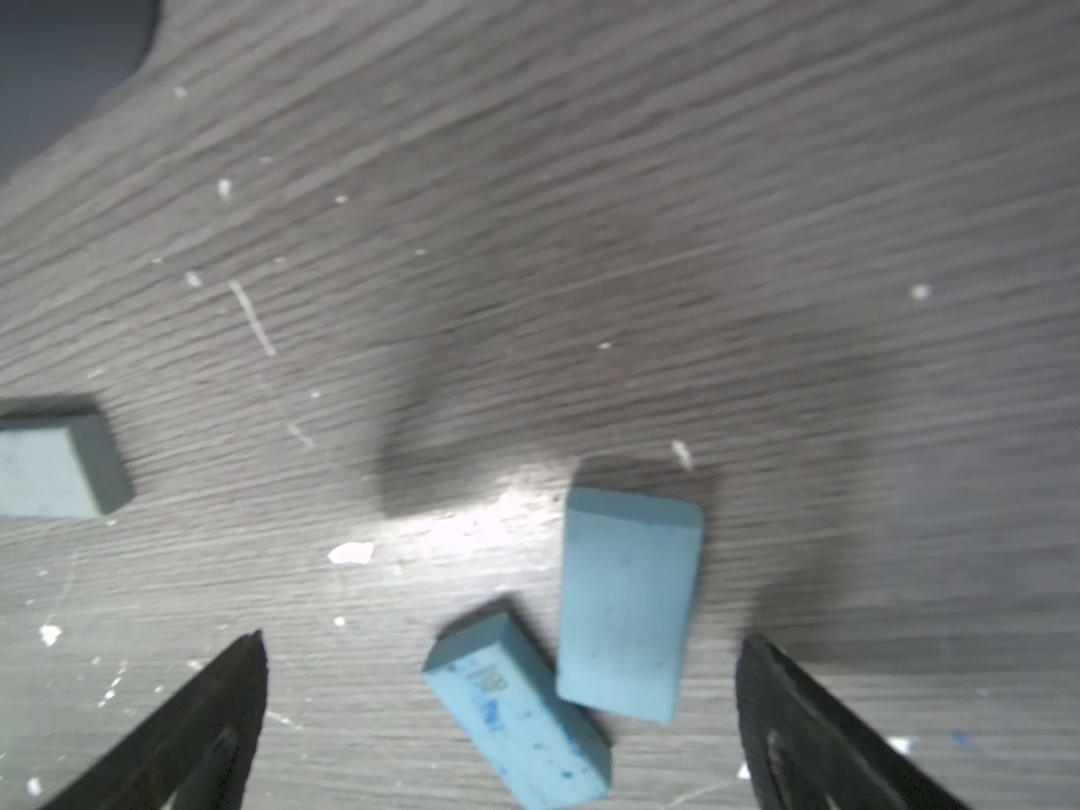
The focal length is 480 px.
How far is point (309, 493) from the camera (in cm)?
11.8
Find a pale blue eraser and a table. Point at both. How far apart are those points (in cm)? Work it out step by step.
Pale blue eraser: pixel (627, 605), depth: about 9.4 cm
Table: pixel (813, 173), depth: about 7.1 cm
Gap across the image: about 7.3 cm
Depth gap = 9.4 - 7.1 = 2.3 cm
Total distance = sqrt(gap across the image^2 + depth gap^2) = sqrt(7.3^2 + 2.3^2) = 7.7 cm
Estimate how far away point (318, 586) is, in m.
0.13
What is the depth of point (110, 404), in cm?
12.7
